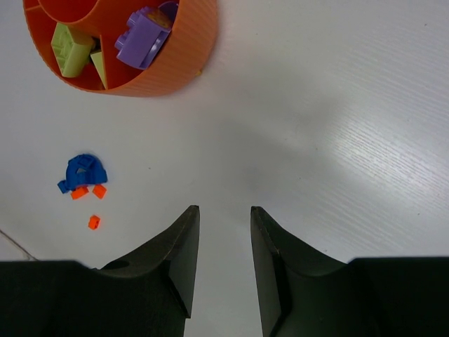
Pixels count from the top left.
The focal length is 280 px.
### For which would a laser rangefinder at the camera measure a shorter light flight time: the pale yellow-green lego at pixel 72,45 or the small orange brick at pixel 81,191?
the pale yellow-green lego

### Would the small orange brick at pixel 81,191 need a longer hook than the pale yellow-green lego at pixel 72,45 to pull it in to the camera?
yes

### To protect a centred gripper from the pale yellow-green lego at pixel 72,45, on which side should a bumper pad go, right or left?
left

